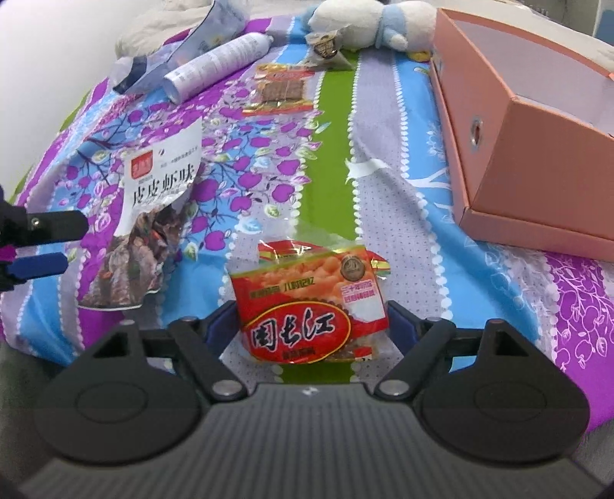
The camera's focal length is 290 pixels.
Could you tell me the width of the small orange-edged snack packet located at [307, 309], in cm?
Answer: 6.4
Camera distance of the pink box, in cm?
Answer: 10.3
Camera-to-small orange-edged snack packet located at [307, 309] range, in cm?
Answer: 12.4
